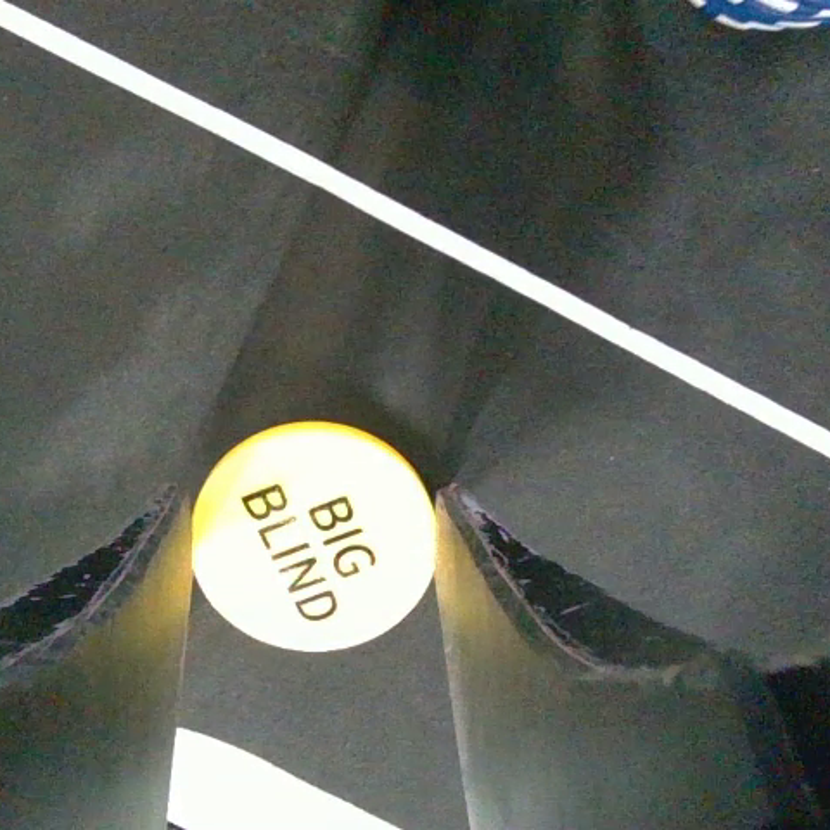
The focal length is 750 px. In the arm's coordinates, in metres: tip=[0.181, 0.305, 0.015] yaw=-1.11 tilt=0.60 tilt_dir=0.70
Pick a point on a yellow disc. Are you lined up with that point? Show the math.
Yellow disc: at (315, 517)
Where the gripper would land, going straight down: (315, 505)
Error right in the image: about 0.000 m
Error up in the image: about -0.001 m
Image right, in the arm's axes = (cos(yaw), sin(yaw)) = (cos(-1.11), sin(-1.11)) = (0.445, -0.896)
Image up, in the arm's axes = (-sin(yaw), cos(yaw)) = (0.896, 0.445)
Move = error right * image right + error up * image up = 0.000 * (0.445, -0.896) + (-0.001) * (0.896, 0.445) = (-0.001, 0.000) m
Goal = tip + move = (0.181, 0.305) + (-0.001, 0.000) = (0.180, 0.305) m
Distance to move = sqrt((-0.001)^2 + 0.000^2) = 0.001 m
Lined up (within 0.02 m)? 0.001 < 0.02, so yes
